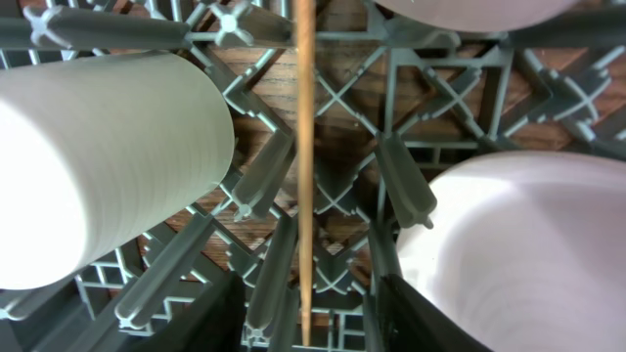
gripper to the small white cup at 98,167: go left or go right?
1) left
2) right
1
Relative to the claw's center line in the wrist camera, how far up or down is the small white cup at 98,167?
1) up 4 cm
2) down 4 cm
1
